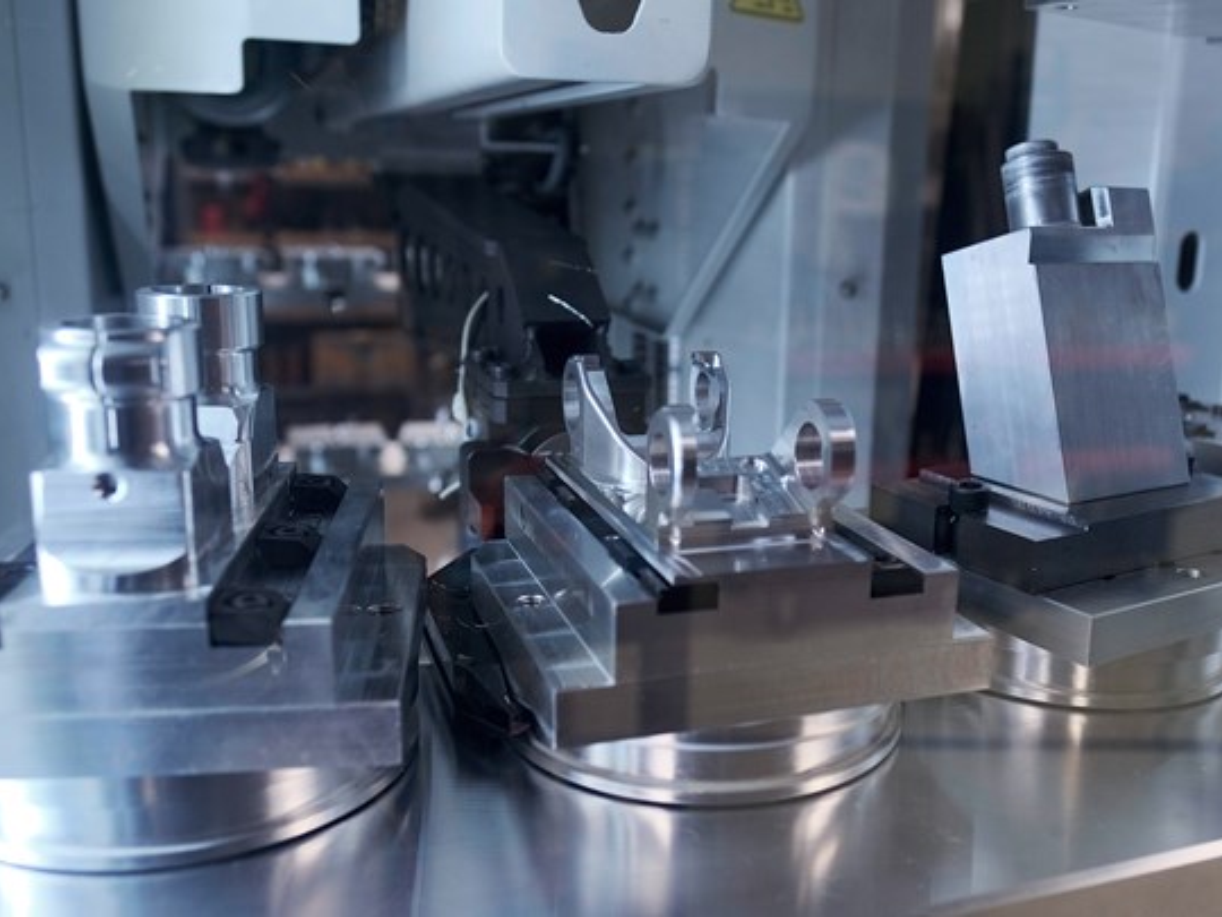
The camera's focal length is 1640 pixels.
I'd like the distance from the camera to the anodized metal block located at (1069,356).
29.7 inches
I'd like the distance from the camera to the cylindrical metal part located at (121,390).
22.8 inches
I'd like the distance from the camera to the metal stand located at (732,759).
26.6 inches
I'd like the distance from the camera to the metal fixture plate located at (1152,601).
29.0 inches
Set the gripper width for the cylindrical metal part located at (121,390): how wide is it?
2.2 inches
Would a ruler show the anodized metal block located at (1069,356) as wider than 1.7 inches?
yes
